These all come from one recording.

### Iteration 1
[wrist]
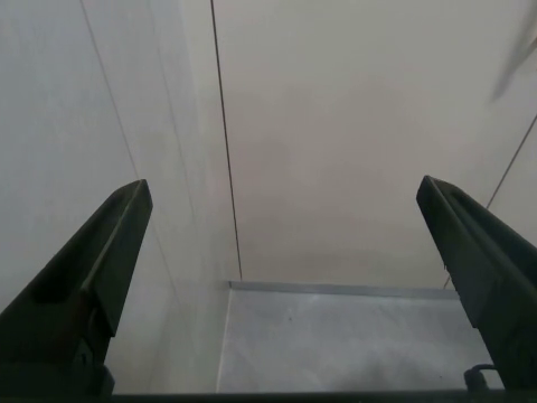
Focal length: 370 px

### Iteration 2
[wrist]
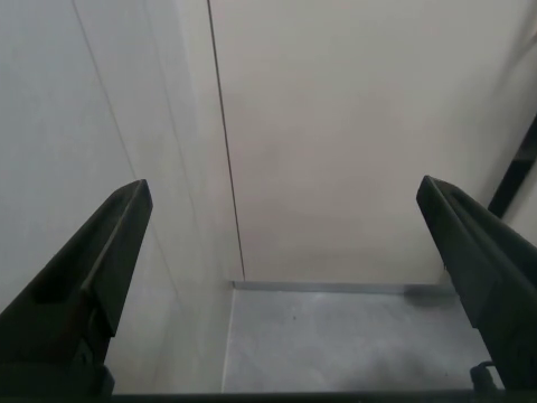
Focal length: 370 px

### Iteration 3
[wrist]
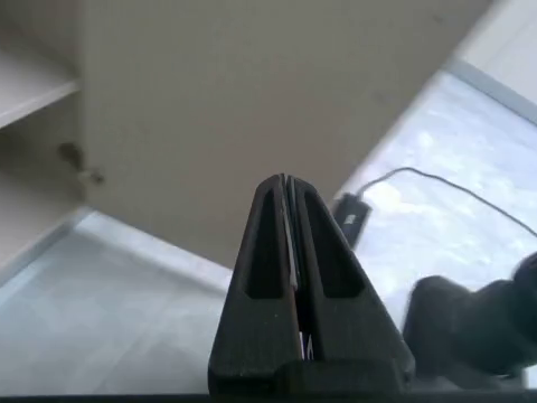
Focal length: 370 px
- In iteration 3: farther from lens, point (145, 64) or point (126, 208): point (126, 208)
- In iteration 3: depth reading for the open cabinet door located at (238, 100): 45 centimeters
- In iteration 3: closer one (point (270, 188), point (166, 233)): point (270, 188)
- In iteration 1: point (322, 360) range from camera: 70 centimeters
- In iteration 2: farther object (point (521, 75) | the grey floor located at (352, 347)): the grey floor located at (352, 347)
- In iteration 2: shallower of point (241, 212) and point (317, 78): point (317, 78)
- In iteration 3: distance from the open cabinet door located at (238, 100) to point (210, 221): 25 centimeters
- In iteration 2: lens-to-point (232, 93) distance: 46 centimeters
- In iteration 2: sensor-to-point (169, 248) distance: 36 centimeters
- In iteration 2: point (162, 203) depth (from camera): 35 centimeters
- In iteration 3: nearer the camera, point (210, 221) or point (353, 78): point (353, 78)
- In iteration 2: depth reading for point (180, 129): 41 centimeters
